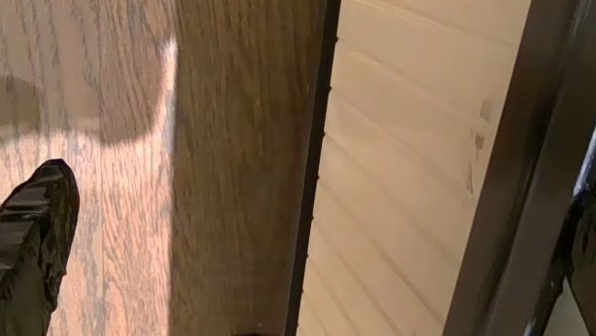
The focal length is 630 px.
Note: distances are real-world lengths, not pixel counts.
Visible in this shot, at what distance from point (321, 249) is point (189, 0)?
0.167 meters

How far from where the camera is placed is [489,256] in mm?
153

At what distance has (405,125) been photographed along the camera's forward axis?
0.215m

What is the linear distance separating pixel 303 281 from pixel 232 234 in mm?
121

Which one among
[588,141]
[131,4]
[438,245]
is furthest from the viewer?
[131,4]

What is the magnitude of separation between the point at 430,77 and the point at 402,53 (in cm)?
2.1

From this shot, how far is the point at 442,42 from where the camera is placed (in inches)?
7.63

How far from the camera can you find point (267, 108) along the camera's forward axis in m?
0.404

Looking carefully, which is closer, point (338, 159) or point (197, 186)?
point (338, 159)

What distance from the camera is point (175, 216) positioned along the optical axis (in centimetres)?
41.0

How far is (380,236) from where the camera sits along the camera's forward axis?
0.777 feet

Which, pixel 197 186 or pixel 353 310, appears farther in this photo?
pixel 197 186

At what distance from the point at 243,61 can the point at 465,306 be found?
0.257 metres

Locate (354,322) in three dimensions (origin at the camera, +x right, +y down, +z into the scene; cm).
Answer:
(2.3, 6.5, 26.0)

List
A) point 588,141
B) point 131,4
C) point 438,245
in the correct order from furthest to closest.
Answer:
point 131,4 → point 438,245 → point 588,141

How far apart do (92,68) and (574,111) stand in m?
0.290

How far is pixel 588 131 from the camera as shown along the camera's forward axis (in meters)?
0.127

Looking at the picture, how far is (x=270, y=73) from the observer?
0.396 m

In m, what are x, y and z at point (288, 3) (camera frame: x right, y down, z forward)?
(-0.007, -0.096, 0.383)

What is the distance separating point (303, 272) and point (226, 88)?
0.437 ft

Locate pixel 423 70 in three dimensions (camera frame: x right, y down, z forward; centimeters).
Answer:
(3.9, -3.0, 20.4)

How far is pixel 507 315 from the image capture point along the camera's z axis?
0.149m

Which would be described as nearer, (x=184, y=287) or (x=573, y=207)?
(x=573, y=207)
